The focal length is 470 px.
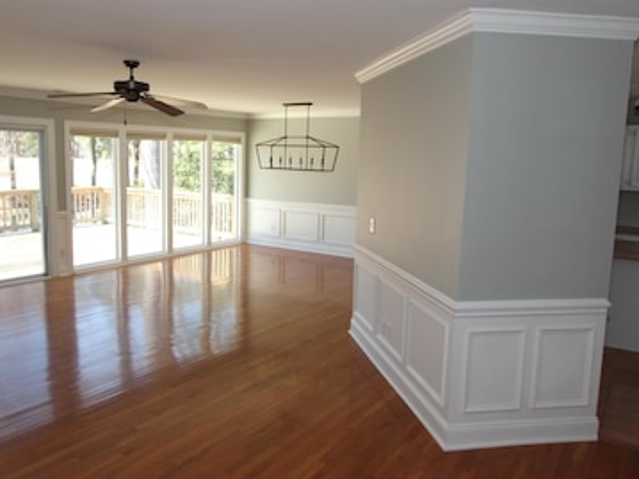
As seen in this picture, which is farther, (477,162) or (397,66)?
(397,66)

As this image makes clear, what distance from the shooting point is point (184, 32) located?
2.77 meters

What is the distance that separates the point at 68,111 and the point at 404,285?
16.7 ft

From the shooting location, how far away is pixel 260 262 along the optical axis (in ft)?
24.6

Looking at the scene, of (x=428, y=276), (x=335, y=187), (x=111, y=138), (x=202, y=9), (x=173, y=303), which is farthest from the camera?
(x=335, y=187)

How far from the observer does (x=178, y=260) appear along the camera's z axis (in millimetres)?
7435

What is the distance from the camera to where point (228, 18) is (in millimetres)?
2465

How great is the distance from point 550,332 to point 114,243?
6089 millimetres

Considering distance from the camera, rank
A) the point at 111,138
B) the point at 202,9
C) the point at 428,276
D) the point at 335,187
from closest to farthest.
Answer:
the point at 202,9, the point at 428,276, the point at 111,138, the point at 335,187

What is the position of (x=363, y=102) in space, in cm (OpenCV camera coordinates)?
(38, -123, 412)

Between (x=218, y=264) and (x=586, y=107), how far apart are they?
223 inches

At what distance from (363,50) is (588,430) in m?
2.81

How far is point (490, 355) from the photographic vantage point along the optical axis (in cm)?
293

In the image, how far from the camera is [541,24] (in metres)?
2.48

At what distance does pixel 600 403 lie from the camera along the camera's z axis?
354cm

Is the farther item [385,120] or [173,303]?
[173,303]

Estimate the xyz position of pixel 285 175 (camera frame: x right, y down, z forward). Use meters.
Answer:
(-0.64, -1.21, 8.53)

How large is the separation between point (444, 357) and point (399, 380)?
0.71 metres

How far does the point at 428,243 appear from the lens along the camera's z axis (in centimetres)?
312

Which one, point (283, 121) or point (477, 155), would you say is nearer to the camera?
point (477, 155)

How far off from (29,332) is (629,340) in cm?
542

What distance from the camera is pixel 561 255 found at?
285 centimetres

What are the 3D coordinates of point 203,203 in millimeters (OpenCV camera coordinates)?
(-2067, -667, 8261)
